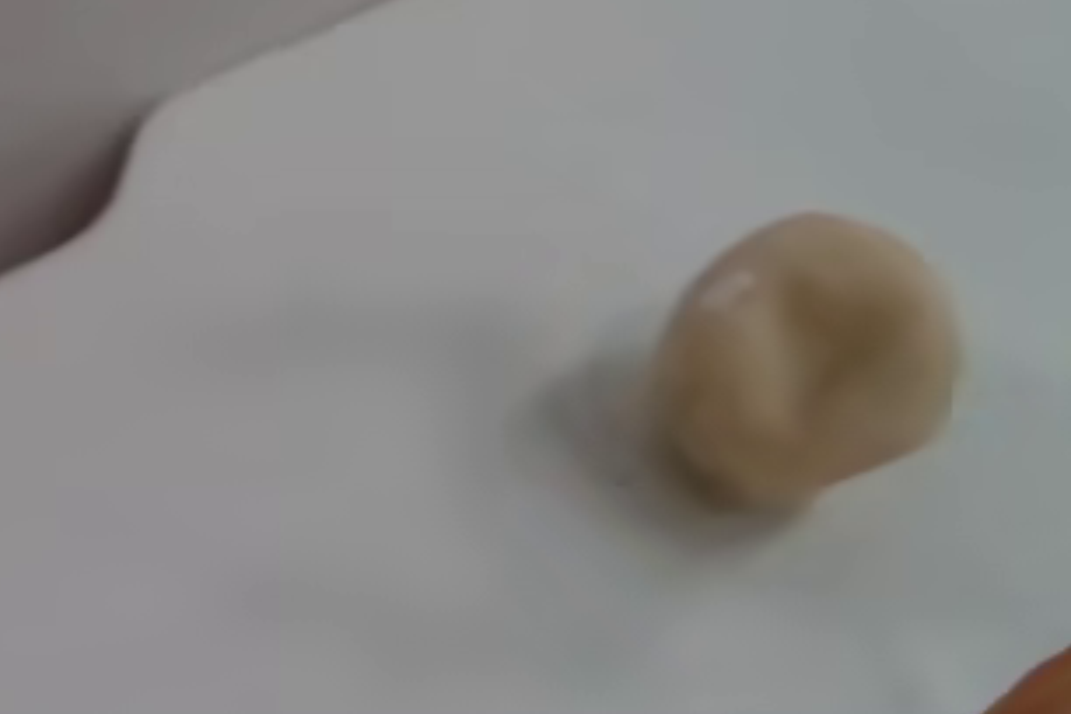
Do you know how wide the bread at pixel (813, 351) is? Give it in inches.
2.4 in

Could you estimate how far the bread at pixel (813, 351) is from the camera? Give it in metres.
0.428 m

